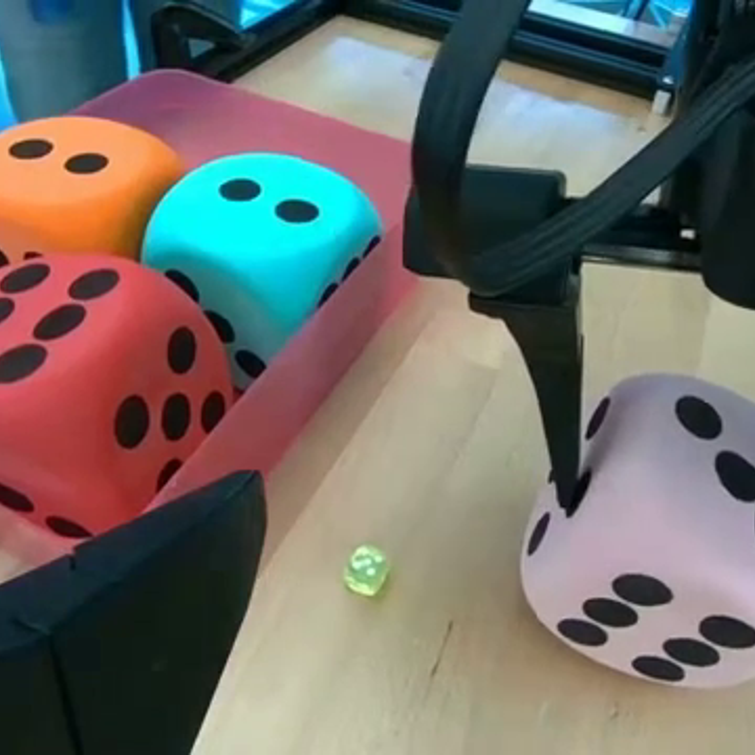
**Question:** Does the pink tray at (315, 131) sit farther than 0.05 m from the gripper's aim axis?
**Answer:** Yes

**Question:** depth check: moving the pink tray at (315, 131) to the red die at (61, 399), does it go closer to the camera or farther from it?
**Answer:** Closer

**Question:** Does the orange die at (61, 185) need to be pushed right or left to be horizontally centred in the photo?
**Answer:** Right

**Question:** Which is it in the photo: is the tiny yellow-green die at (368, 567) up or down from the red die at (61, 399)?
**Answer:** Down

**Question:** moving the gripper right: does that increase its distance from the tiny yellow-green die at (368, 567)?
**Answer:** Yes

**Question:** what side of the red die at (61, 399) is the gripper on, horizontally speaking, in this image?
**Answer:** Right

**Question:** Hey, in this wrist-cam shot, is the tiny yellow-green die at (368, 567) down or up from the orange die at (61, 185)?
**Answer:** Down

